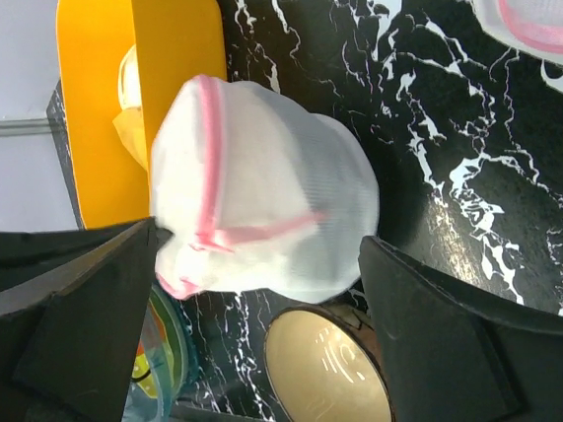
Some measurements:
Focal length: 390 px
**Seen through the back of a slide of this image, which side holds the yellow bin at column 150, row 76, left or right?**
right

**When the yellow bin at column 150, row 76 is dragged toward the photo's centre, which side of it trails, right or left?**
left

